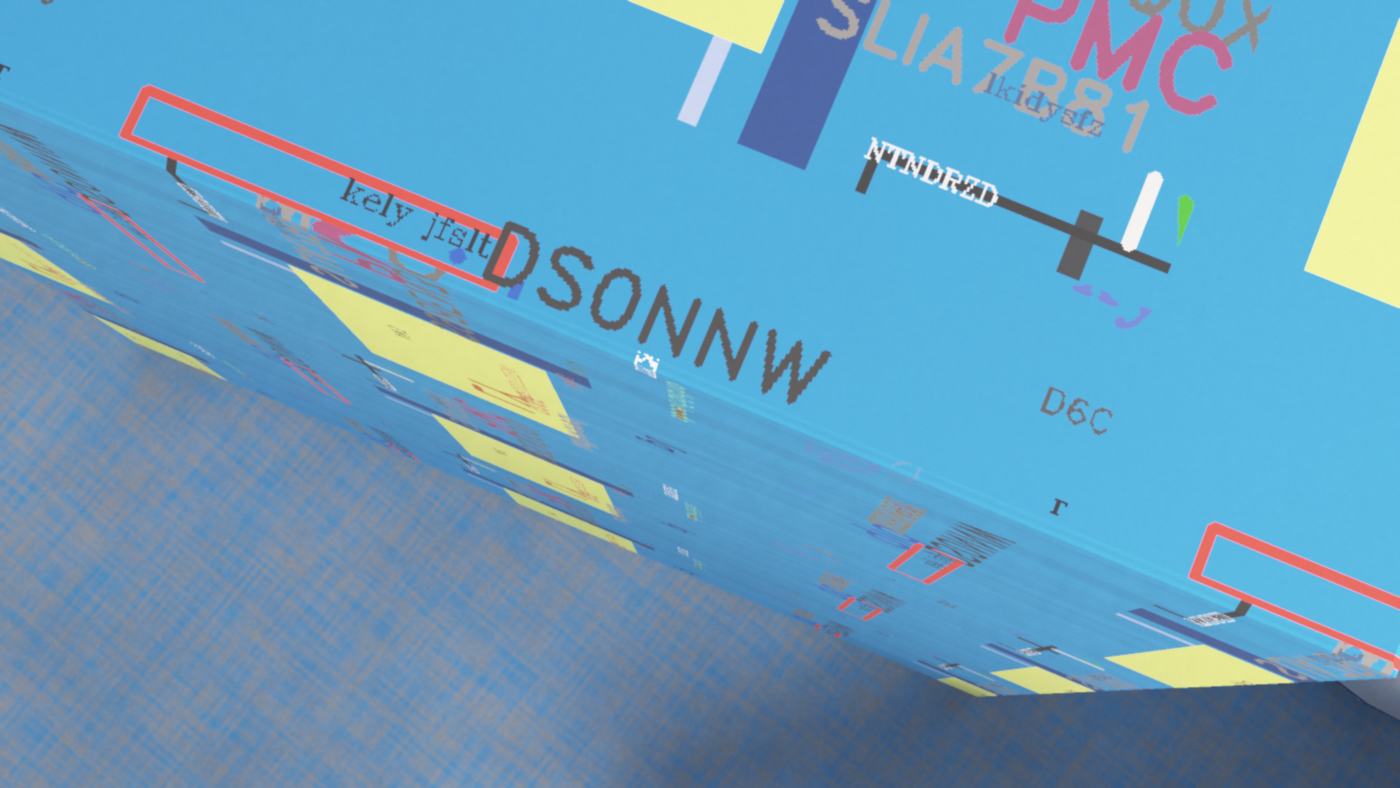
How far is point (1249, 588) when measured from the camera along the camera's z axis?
0.427ft

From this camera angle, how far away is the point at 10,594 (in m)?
0.343

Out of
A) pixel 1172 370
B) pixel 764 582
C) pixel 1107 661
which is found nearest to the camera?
pixel 1172 370

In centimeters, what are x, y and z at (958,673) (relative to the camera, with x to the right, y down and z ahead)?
(4.1, 4.4, 30.1)

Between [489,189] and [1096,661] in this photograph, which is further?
[1096,661]

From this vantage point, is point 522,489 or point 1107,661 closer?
point 1107,661

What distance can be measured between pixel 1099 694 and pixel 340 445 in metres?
0.144

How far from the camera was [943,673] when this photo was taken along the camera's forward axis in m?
0.316

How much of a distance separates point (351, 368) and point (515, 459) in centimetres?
3.6

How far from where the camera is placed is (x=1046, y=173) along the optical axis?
135mm

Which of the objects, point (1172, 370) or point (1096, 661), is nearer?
point (1172, 370)

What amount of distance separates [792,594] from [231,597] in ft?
0.376

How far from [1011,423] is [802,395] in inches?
0.58

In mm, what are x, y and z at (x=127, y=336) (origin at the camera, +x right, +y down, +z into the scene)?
(-103, -10, 343)

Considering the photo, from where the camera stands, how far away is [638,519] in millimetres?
267

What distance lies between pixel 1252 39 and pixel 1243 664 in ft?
0.167

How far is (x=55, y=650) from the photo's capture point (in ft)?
1.121

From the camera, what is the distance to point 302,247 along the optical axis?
146mm

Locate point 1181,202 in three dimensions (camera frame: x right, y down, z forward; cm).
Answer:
(3.4, -1.4, 13.5)

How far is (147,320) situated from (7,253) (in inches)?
0.90

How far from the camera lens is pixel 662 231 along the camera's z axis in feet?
0.442

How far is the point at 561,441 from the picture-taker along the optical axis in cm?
20.7

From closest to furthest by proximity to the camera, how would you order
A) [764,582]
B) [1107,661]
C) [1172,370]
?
[1172,370]
[1107,661]
[764,582]
